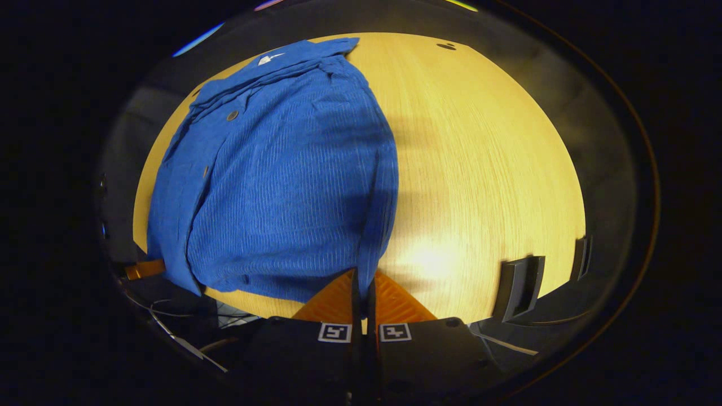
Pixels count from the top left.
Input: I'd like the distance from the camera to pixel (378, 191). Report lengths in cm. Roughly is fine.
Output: 14
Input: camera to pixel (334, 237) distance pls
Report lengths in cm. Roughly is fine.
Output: 13
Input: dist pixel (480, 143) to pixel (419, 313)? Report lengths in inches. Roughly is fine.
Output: 7
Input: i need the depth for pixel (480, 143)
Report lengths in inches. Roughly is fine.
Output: 6
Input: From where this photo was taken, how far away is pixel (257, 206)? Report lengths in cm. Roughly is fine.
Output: 14
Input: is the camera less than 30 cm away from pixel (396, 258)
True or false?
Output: true
